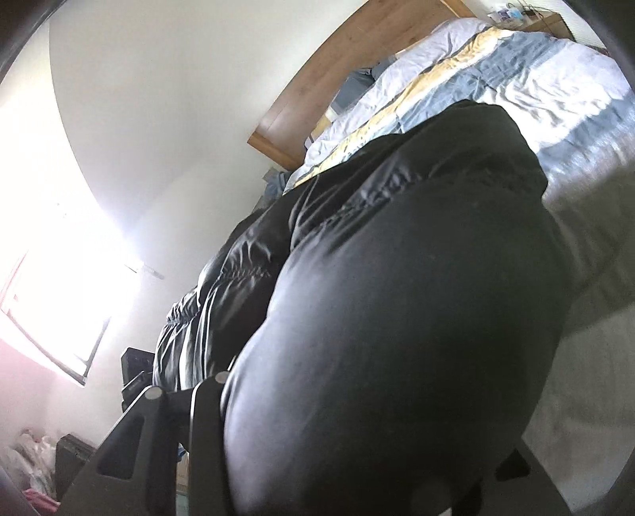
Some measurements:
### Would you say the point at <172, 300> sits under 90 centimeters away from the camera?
No.

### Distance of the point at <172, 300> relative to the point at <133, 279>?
30.2 centimeters.

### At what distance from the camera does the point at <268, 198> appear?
184.3 centimeters.

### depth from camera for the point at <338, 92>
123.8 centimeters.

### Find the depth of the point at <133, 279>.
124.9 centimeters.

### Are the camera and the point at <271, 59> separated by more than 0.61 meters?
Yes.

